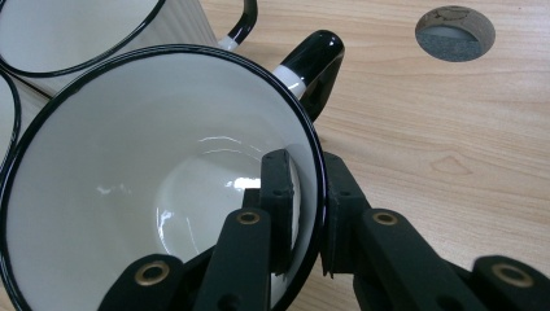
The distance between the camera and the enamel mug at x=130, y=169 comes out to 4 inches.
Pixel x=410, y=55 lies at roughly 8 inches from the camera.
Between pixel x=353, y=22 and the handle at x=311, y=69, the one that lies farther from the camera is pixel x=353, y=22.
